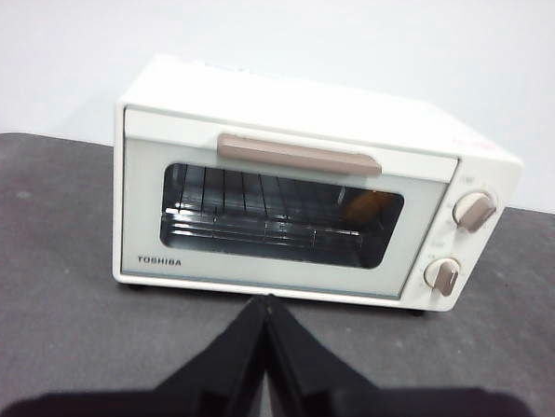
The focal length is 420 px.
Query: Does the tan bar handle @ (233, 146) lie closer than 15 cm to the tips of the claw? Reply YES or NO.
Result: NO.
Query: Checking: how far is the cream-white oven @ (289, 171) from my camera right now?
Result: 36.5 cm.
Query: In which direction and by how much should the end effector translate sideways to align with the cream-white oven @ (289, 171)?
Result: Right by 2.1 cm.
